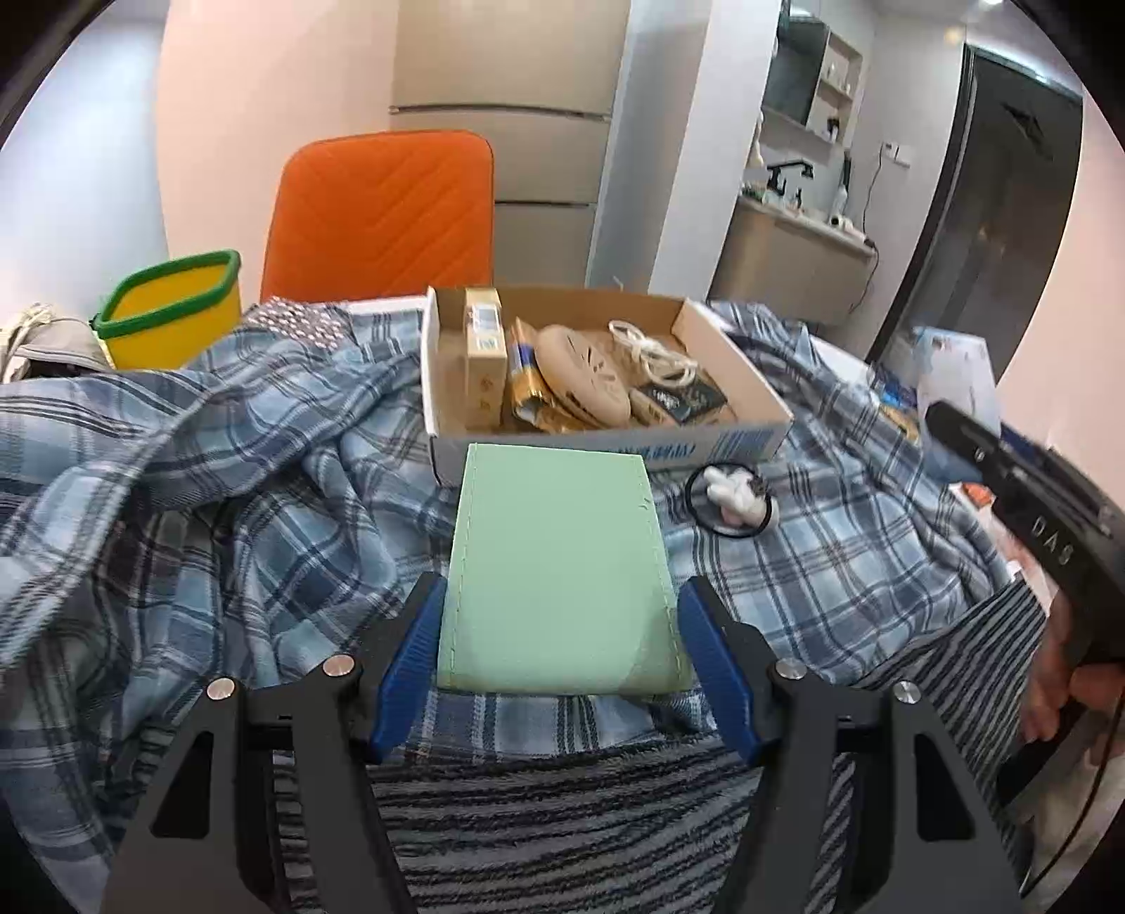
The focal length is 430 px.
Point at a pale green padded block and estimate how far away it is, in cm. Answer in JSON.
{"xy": [560, 601], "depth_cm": 11.5}
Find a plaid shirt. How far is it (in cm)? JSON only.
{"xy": [252, 486], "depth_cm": 16.5}
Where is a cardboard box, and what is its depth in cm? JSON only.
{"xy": [771, 417], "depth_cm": 28.7}
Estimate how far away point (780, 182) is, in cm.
137.7
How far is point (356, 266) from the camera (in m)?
0.54
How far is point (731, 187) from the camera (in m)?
1.03
